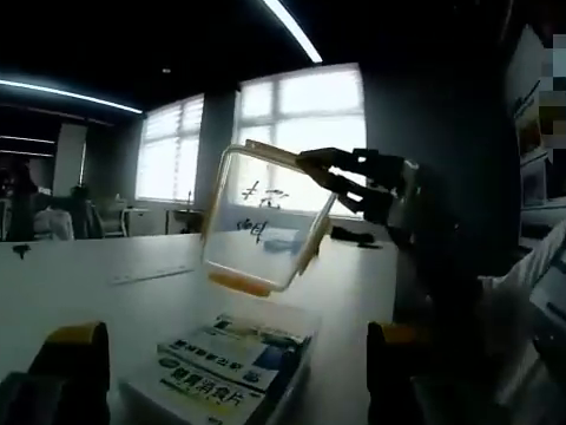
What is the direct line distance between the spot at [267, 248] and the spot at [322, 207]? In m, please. 0.11
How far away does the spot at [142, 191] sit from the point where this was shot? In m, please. 4.09
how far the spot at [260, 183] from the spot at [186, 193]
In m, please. 3.55
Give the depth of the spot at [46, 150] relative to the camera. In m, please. 3.37
